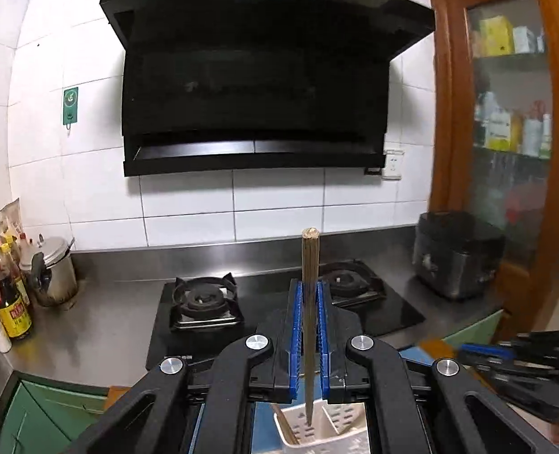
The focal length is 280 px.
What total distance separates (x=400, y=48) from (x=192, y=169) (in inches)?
30.64

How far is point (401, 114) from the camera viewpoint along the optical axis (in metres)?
0.971

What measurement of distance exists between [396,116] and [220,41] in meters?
0.717

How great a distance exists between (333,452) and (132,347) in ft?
1.835

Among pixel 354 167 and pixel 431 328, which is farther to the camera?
pixel 354 167

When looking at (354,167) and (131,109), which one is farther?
(354,167)

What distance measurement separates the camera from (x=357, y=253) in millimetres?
1089

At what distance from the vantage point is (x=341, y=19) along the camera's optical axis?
1.854 ft

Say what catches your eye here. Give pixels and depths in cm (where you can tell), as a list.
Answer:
- white perforated caddy (334,448): 25.7 cm
- wooden chopstick (309,260)

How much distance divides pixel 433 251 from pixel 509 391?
2.384 ft

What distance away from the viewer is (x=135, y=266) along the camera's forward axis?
91.0cm

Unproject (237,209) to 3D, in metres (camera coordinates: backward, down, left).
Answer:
(-0.962, -0.059, 0.146)

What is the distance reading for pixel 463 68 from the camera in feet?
2.668

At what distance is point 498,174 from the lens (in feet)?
2.594

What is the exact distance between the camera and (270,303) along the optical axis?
816 millimetres

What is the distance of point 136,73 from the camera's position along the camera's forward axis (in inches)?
26.11

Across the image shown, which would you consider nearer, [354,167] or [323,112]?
[323,112]

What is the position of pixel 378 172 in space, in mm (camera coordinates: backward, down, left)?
(-1028, -214, -386)
